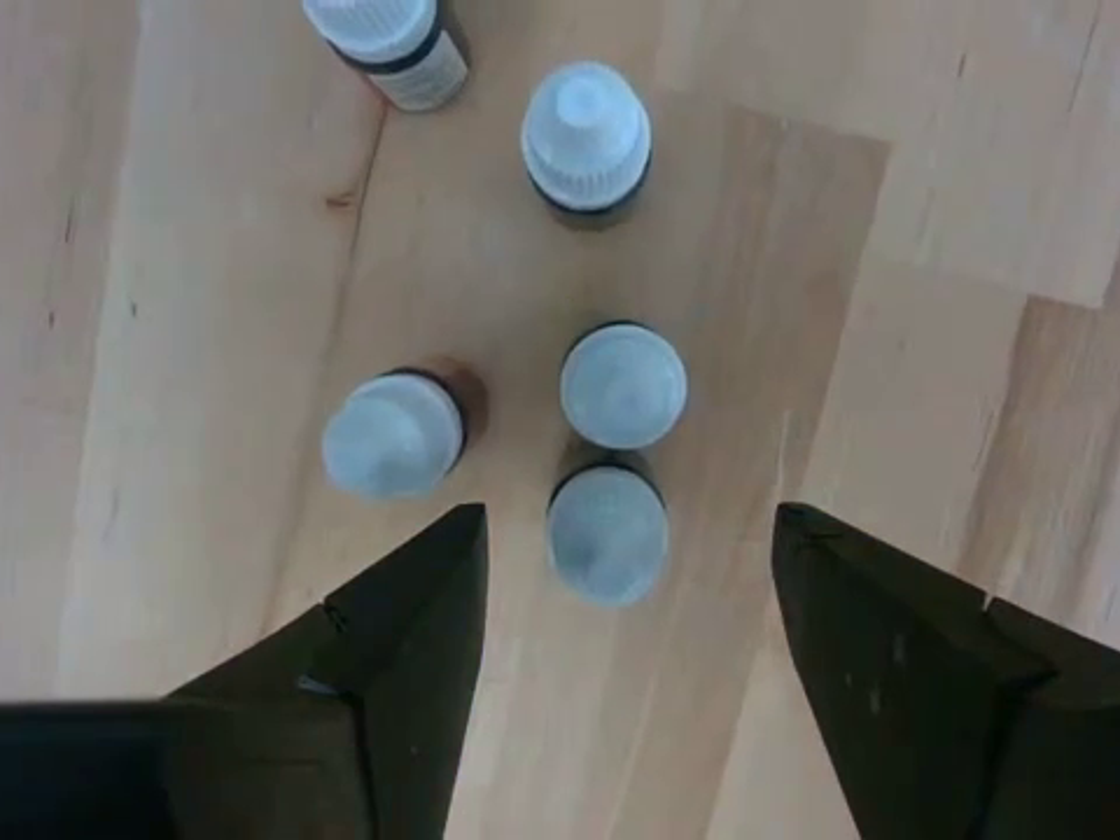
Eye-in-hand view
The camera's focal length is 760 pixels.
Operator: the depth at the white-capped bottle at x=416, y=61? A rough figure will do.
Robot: The camera is 11 cm from the white-capped bottle at x=416, y=61.
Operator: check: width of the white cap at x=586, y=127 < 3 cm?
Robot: yes
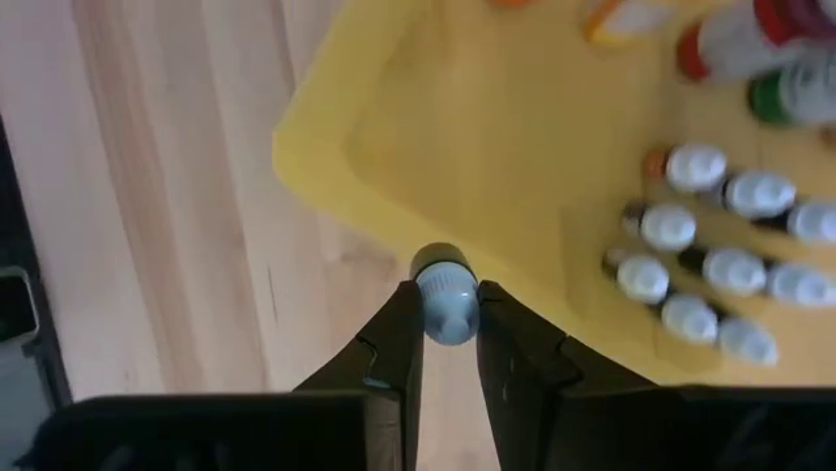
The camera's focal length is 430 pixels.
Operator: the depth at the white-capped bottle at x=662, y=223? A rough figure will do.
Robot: The camera is 18 cm from the white-capped bottle at x=662, y=223.
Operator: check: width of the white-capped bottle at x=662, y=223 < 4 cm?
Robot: yes
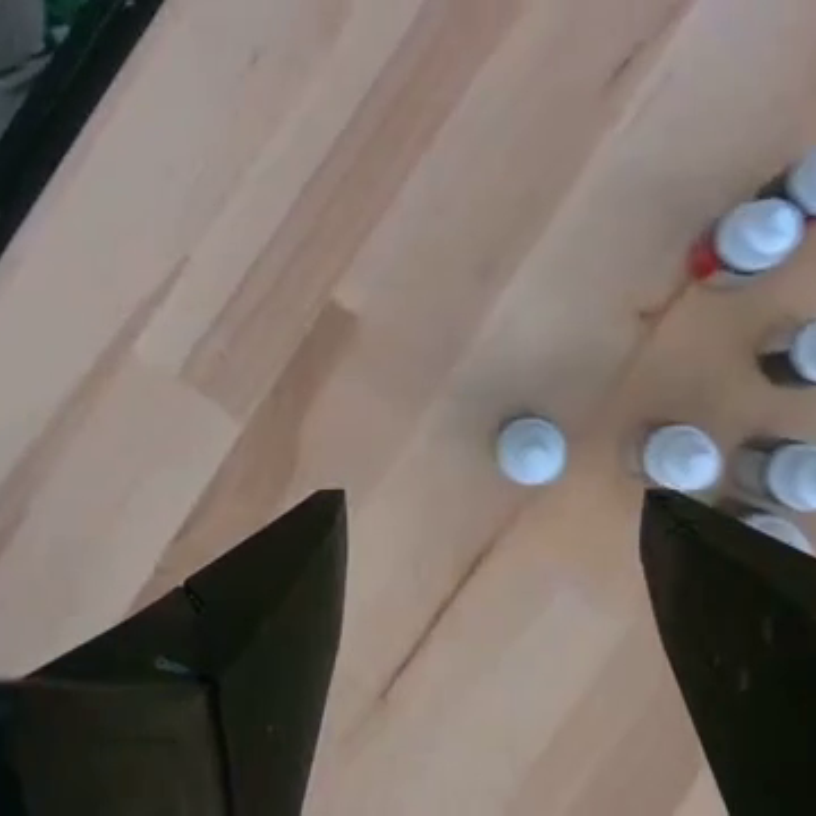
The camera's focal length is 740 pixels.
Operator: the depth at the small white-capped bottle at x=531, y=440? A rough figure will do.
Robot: The camera is 19 cm from the small white-capped bottle at x=531, y=440.
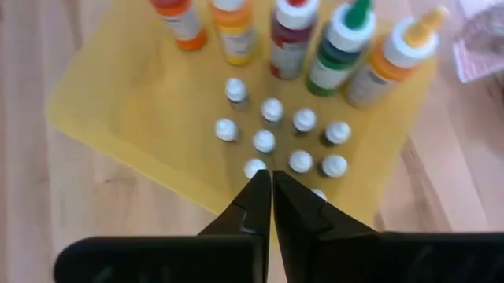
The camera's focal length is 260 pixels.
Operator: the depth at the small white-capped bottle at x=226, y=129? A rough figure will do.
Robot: The camera is 21 cm from the small white-capped bottle at x=226, y=129.
